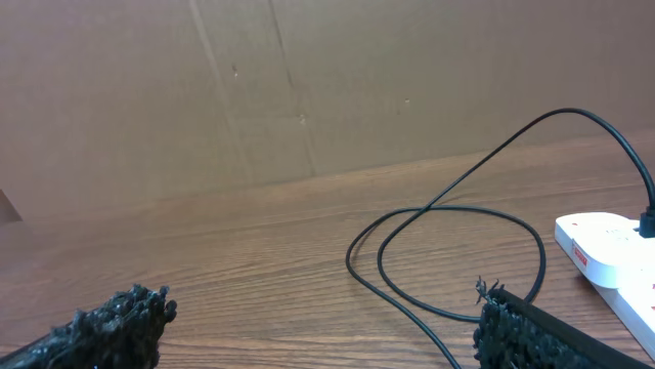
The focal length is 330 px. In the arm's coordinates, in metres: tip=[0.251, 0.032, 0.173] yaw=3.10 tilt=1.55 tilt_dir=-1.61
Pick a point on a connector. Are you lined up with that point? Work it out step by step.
Connector: at (647, 220)
Going straight down, the gripper lands: below the image
Offset right in the image ≈ 0.222 m
Offset up in the image ≈ 0.141 m
Image right, in the arm's axes = (cos(yaw), sin(yaw)) = (cos(3.10), sin(3.10)) = (-0.999, 0.042)
Image up, in the arm's axes = (-sin(yaw), cos(yaw)) = (-0.042, -0.999)
Move = offset right · image right + offset up · image up = 0.222 · (-0.999, 0.042) + 0.141 · (-0.042, -0.999) = (-0.228, -0.132) m
Goal = tip + move = (0.251, 0.032) + (-0.228, -0.132) = (0.023, -0.100) m
Distance to move = √((-0.228)² + (-0.132)²) = 0.263 m
Lined up (within 0.02 m)? 0.263 ≥ 0.02, so no
